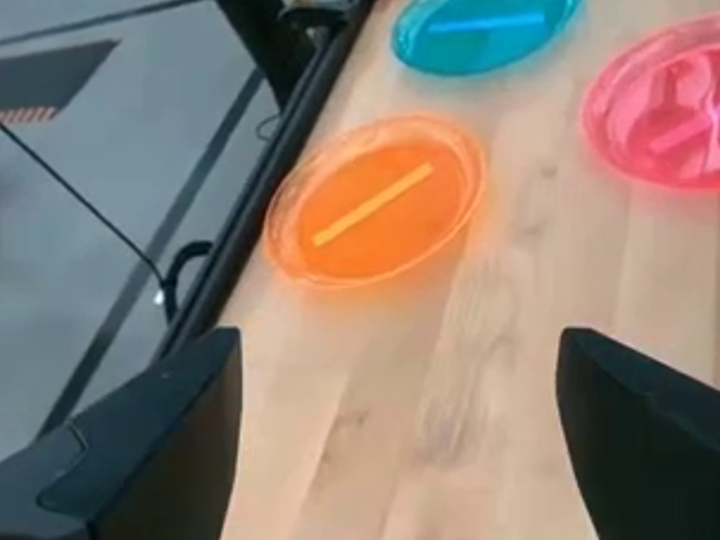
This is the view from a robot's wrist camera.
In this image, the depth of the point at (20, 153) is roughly 2.96 metres.
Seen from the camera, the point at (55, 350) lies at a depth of 2.08 metres.
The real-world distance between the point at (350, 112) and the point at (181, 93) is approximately 2.31 metres.
